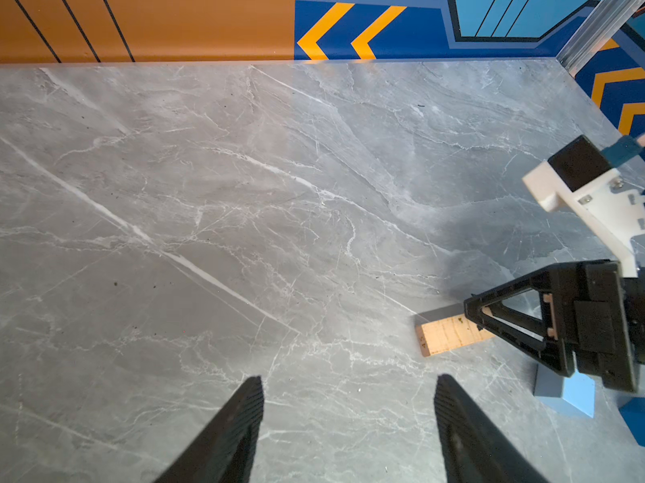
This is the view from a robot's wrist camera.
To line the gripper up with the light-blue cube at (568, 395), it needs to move 18 centimetres right.
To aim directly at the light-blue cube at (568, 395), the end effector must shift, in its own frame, down.
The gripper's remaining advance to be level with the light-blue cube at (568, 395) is 8 centimetres.
